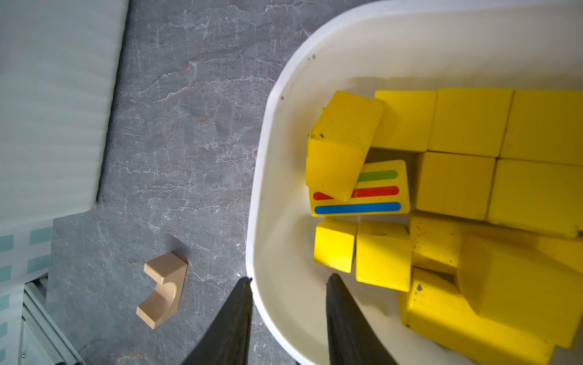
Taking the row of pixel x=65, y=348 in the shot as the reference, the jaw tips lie above it.
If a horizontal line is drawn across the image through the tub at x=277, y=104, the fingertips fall below it.
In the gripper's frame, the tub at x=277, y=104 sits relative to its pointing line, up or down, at 2.8 inches up.
